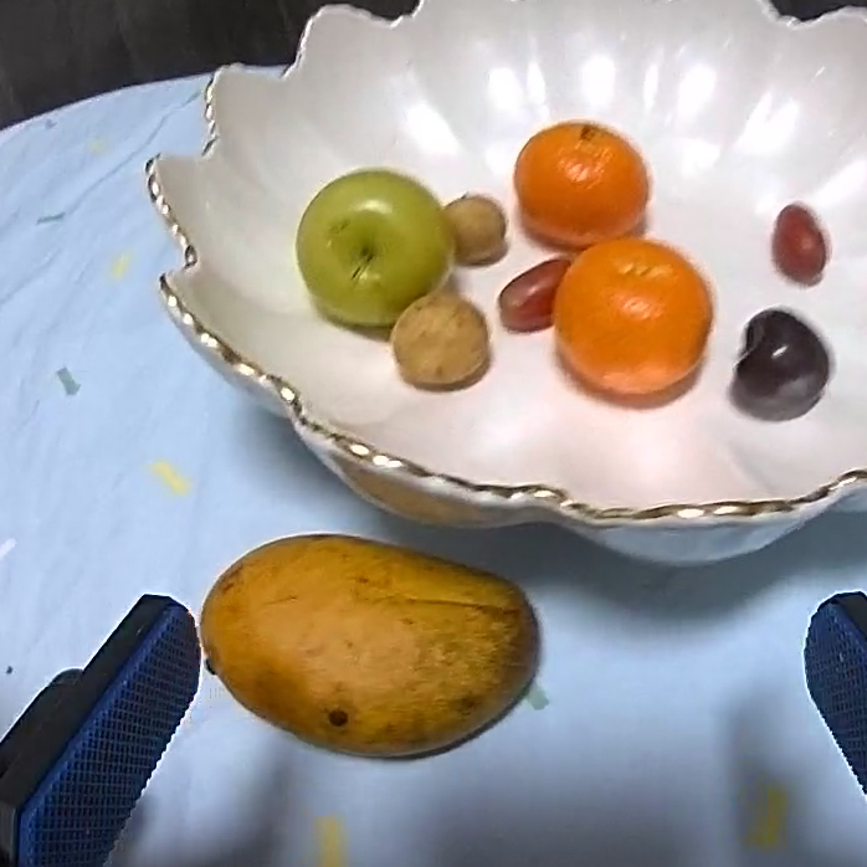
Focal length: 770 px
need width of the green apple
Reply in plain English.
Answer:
The green apple: about 1.8 inches.
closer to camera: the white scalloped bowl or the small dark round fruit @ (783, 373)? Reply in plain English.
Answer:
The small dark round fruit, I think.
